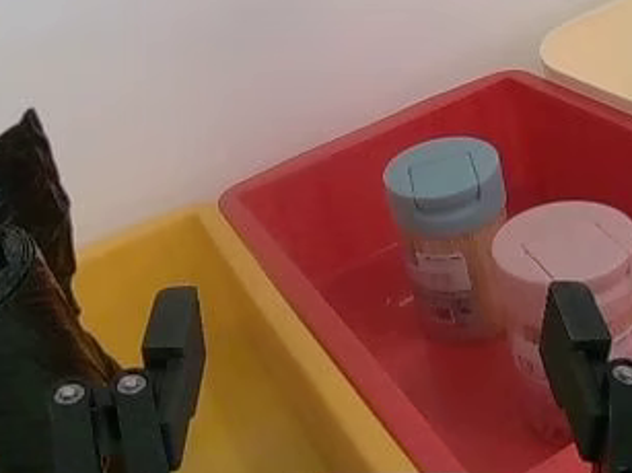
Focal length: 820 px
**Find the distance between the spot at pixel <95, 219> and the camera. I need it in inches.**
17.7 inches

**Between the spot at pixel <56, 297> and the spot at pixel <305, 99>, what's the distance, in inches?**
11.7 inches

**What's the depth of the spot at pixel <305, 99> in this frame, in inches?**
18.6 inches

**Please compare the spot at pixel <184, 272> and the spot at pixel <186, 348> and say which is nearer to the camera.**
the spot at pixel <186, 348>

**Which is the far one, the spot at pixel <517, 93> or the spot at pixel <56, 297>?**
the spot at pixel <517, 93>

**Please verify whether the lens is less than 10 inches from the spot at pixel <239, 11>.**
no

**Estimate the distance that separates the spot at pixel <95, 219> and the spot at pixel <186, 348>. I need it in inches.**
12.2 inches

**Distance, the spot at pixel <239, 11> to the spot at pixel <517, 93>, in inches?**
6.1 inches

